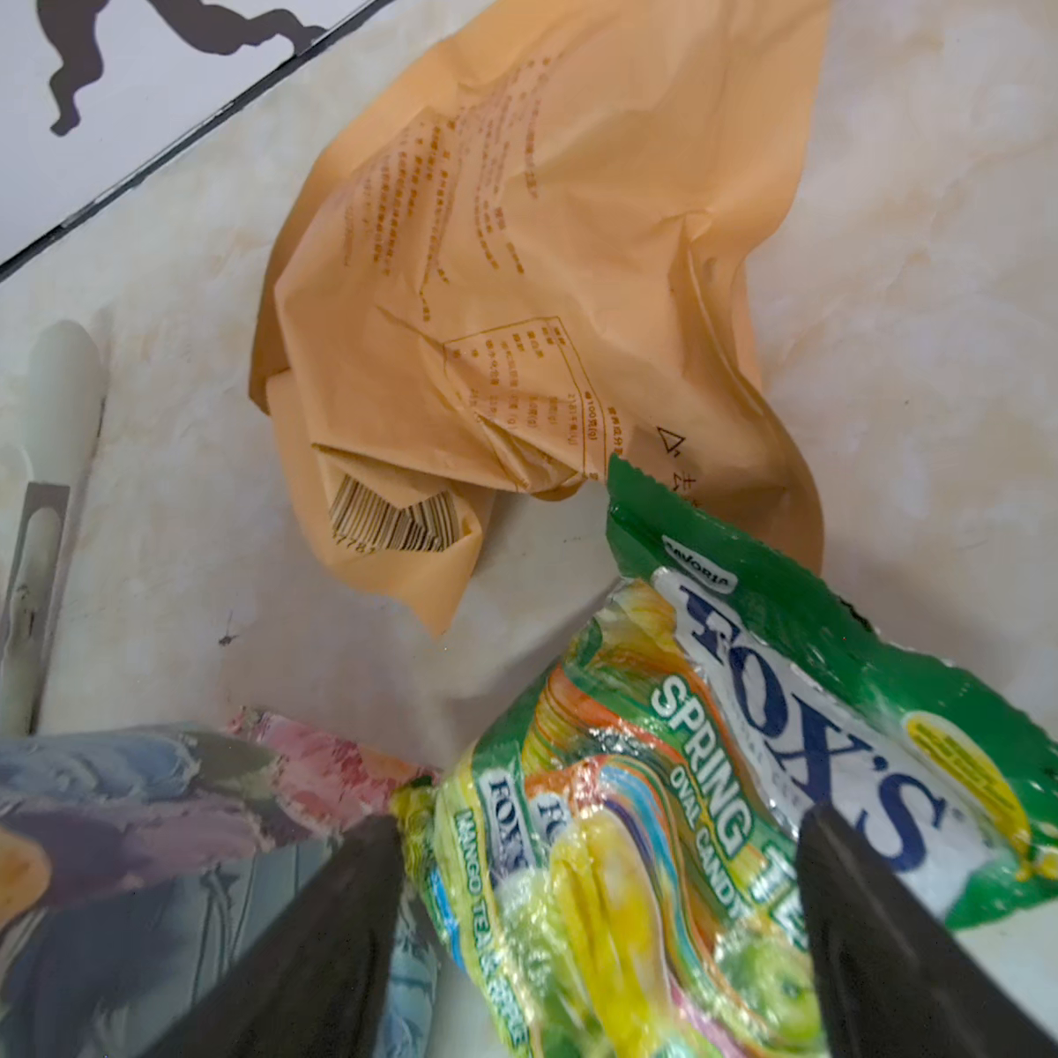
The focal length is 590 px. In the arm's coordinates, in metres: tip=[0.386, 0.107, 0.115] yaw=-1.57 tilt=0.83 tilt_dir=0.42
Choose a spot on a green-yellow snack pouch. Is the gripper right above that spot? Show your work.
Green-yellow snack pouch: pixel (599, 857)
Where the gripper would land: (676, 788)
Offset right in the image ≈ -0.020 m
Offset up in the image ≈ -0.016 m
Image right, in the arm's axes = (cos(yaw), sin(yaw)) = (cos(-1.57), sin(-1.57)) = (0.001, -1.000)
Image up, in the arm's axes = (-sin(yaw), cos(yaw)) = (1.000, 0.001)
Move = offset right * image right + offset up * image up = -0.020 * (0.001, -1.000) + (-0.016) * (1.000, 0.001) = (-0.016, 0.020) m
New position = tip + move = (0.386, 0.107) + (-0.016, 0.020) = (0.370, 0.127) m
Length of the move = sqrt((-0.016)^2 + 0.020^2) = 0.026 m
Lined up (within 0.02 m)? 0.026 >= 0.02, so no
